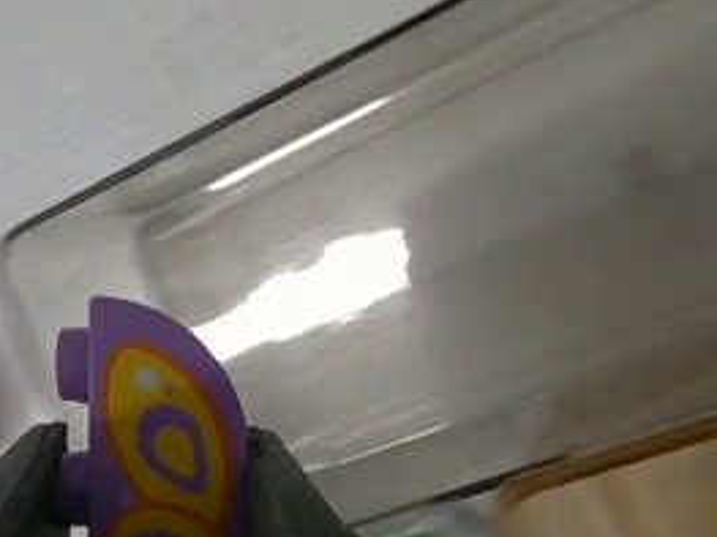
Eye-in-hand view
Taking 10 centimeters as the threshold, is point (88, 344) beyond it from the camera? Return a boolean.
True
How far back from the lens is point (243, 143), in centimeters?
About 25.0 centimeters.
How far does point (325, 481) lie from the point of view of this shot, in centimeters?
About 25.6 centimeters.
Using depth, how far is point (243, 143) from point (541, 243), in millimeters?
About 71 millimeters.
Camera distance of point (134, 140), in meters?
About 0.257 meters.
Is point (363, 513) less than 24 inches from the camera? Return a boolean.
True
